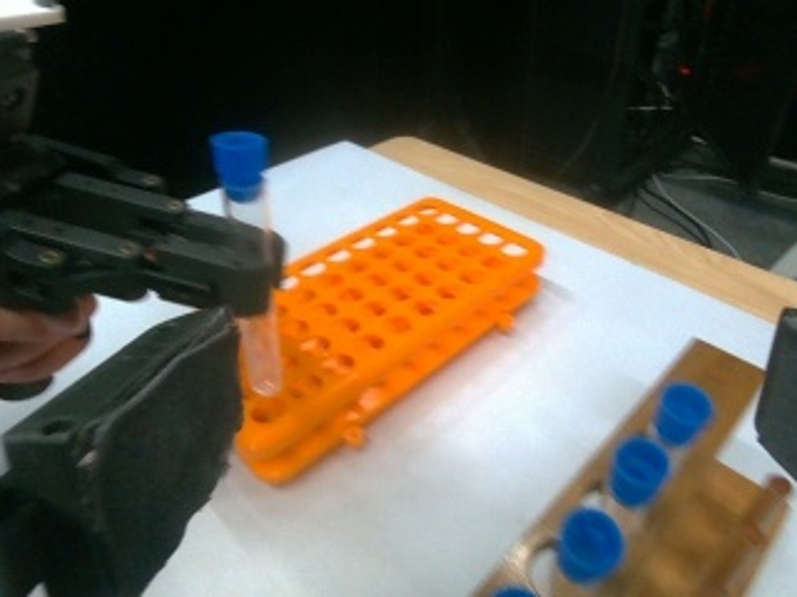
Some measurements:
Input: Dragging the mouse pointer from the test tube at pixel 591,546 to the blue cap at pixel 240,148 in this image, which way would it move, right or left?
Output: left
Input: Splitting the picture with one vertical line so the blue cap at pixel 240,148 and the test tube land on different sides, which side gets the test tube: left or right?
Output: right
